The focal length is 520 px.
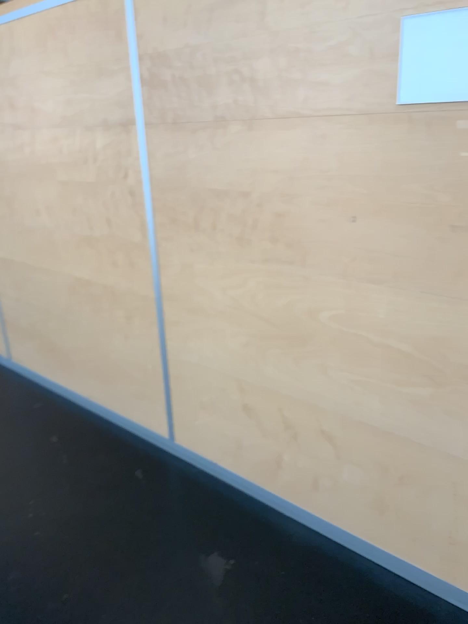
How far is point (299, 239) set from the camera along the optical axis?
172 cm

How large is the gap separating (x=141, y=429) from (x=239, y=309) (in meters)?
1.03

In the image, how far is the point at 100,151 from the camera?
2.22m

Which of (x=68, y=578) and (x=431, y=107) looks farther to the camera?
(x=68, y=578)

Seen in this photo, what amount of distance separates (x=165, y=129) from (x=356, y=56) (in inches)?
30.9

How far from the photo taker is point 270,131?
1669 mm

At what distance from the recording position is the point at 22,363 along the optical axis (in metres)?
3.32

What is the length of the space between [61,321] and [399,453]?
1.91 metres

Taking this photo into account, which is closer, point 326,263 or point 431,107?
point 431,107

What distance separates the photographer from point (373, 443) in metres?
1.76

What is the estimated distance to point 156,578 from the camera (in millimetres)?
1896

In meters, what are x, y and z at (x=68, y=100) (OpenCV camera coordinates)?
(-0.71, -0.89, 2.27)

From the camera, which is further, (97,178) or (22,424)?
(22,424)

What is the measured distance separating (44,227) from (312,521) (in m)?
1.89

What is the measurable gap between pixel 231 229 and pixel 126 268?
67 cm

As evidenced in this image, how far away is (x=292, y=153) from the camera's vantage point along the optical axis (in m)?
1.64

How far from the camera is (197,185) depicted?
1934 mm

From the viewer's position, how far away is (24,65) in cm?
241

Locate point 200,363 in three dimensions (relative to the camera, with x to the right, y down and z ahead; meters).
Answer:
(-0.14, 0.25, 2.21)

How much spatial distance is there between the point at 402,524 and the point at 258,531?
0.59m

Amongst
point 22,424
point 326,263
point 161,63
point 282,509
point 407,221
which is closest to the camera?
point 407,221

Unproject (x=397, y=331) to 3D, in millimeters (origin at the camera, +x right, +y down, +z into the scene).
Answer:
(497, 80, 1585)

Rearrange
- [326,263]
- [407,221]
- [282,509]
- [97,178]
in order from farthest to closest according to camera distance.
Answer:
[97,178] → [282,509] → [326,263] → [407,221]
